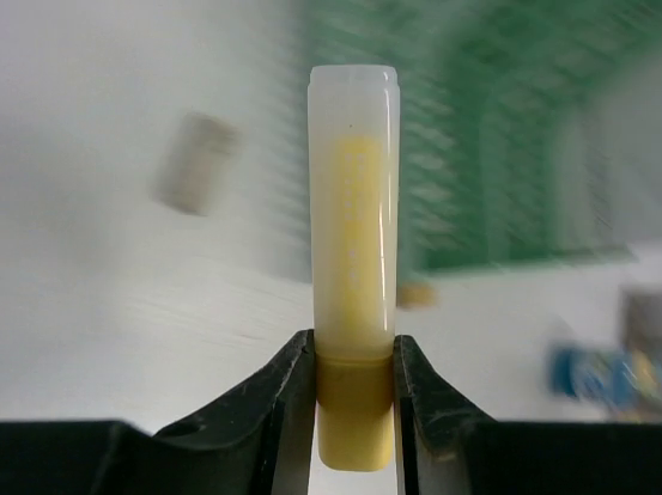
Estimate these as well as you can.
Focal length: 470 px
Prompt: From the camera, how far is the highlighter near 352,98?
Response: The depth is 12.0 centimetres.

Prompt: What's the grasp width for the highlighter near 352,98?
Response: About 2.3 centimetres across.

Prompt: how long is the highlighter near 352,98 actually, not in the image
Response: around 11.1 centimetres

